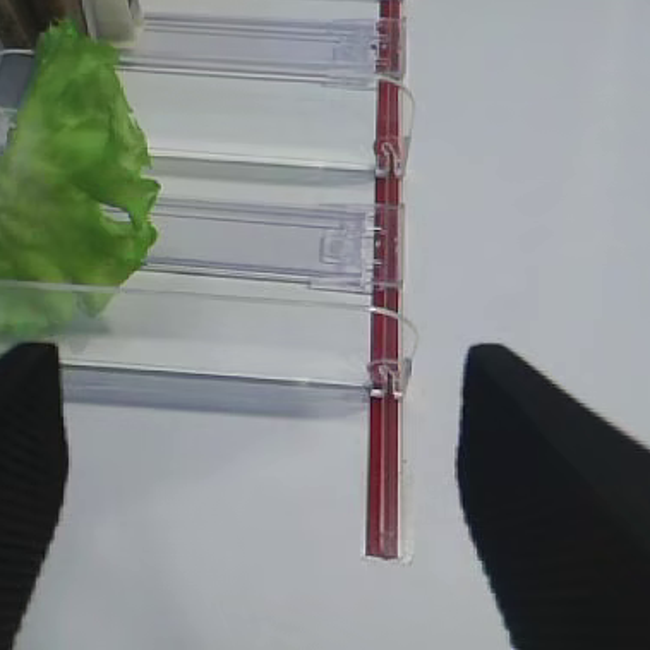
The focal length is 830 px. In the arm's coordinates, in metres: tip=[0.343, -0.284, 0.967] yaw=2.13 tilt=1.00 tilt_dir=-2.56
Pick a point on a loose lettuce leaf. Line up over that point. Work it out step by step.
Loose lettuce leaf: pixel (60, 194)
Spot straight below the gripper: (277, 609)
Offset right in the image ≈ -0.072 m
Offset up in the image ≈ 0.121 m
Image right, in the arm's axes = (cos(yaw), sin(yaw)) = (cos(2.13), sin(2.13)) = (-0.531, 0.848)
Image up, in the arm's axes = (-sin(yaw), cos(yaw)) = (-0.848, -0.531)
Move = offset right · image right + offset up · image up = -0.072 · (-0.531, 0.848) + 0.121 · (-0.848, -0.531) = (-0.064, -0.125) m
New position = tip + move = (0.343, -0.284) + (-0.064, -0.125) = (0.279, -0.409) m
Distance to move = √((-0.064)² + (-0.125)²) = 0.140 m
Lined up before moving (within 0.02 m)? 0.140 ≥ 0.02, so no
